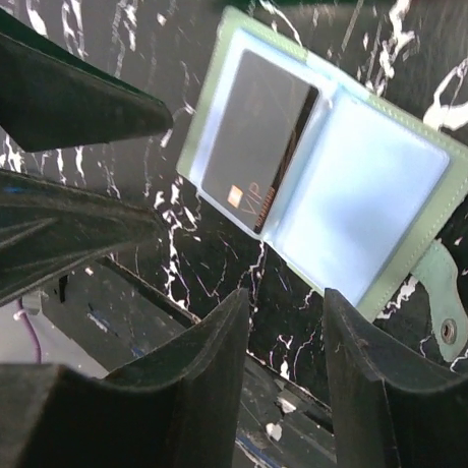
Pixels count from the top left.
Is the direct distance between the card holder located at (x=373, y=183) and the gripper's fingertips at most 0.034 m?
A) No B) Yes
Answer: A
For the card holder located at (x=373, y=183) to end up at the dark credit card, does it shift right or left?
A) right B) left
Answer: B
To reach the dark credit card in this image, which way should the card holder located at (x=373, y=183) go vertically?
A) down B) up
Answer: B
